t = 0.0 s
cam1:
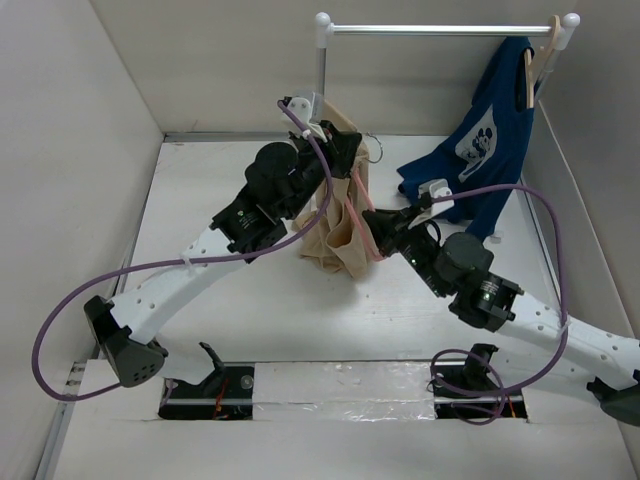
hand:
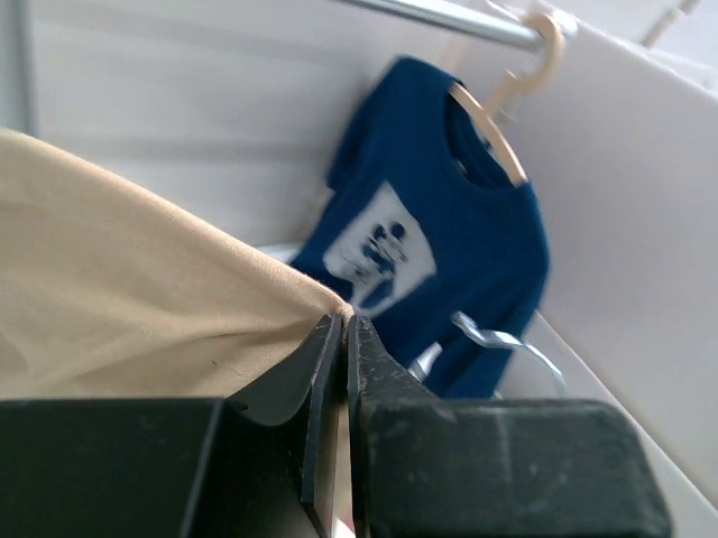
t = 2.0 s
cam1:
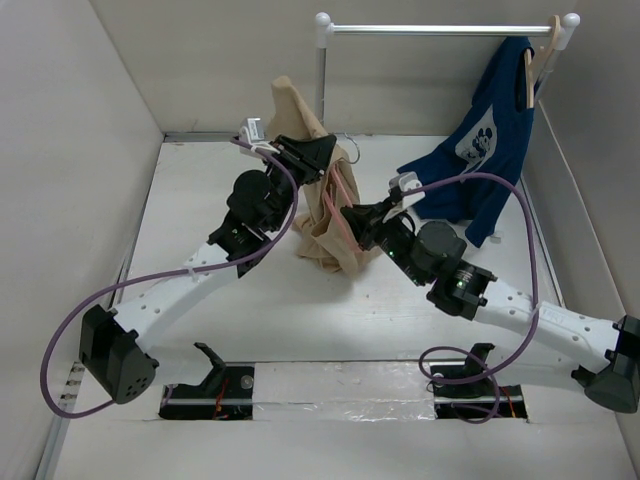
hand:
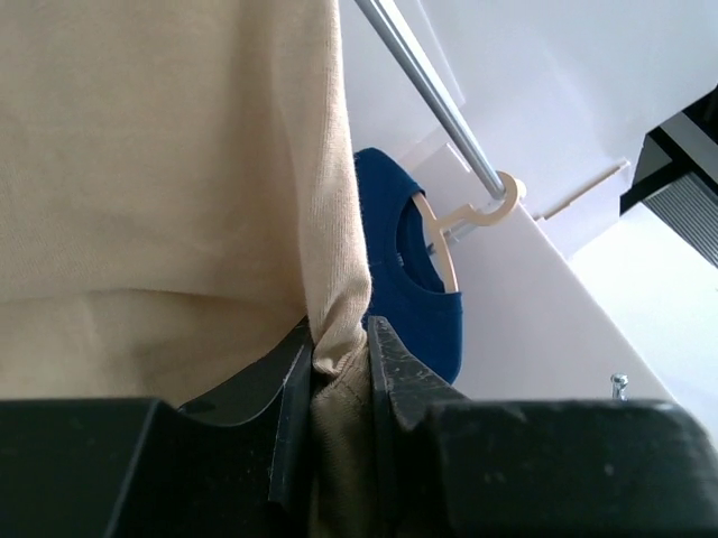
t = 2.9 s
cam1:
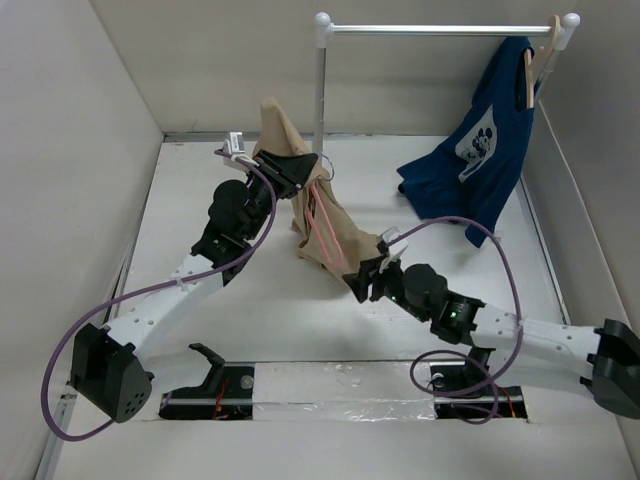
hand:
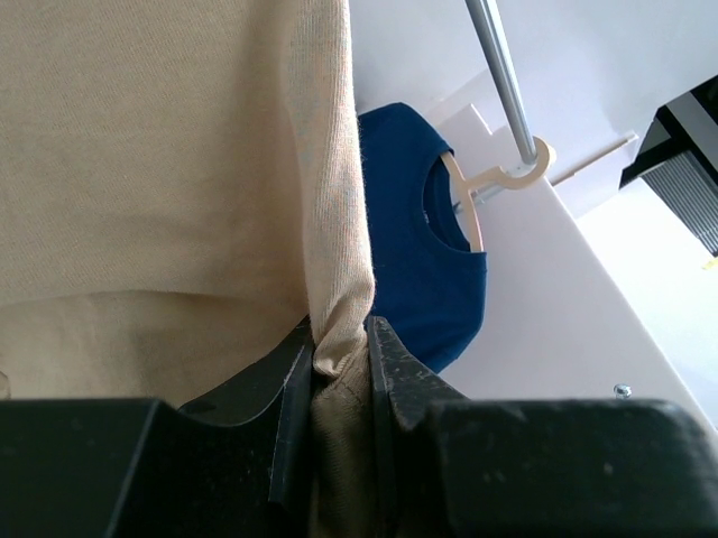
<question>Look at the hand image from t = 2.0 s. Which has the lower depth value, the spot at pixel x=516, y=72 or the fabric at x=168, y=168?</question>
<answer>The fabric at x=168, y=168 is in front.</answer>
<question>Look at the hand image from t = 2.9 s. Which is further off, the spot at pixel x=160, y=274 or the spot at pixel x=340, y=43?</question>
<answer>That's the spot at pixel x=160, y=274.</answer>
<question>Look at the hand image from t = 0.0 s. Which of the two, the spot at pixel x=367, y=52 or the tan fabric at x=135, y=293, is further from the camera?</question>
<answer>It's the spot at pixel x=367, y=52.</answer>
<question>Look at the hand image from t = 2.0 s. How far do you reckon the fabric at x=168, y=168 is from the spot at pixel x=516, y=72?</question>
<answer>Roughly 84.7 centimetres in a straight line.</answer>
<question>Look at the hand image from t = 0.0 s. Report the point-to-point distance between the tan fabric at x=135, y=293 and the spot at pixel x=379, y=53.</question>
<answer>I get 63.6 centimetres.</answer>
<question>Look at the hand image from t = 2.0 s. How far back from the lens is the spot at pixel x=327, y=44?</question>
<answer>It's about 10.8 centimetres away.</answer>
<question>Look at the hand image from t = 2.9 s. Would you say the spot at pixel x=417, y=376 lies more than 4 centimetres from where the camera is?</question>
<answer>yep</answer>
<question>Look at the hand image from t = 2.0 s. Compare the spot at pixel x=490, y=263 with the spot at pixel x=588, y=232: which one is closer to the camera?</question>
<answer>It looks like the spot at pixel x=490, y=263 is nearer.</answer>
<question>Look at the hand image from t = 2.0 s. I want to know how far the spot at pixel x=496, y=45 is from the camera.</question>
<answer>I'd estimate 74.7 centimetres.</answer>
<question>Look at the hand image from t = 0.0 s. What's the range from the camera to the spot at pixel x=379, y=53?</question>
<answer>Somewhere near 68.2 centimetres.</answer>
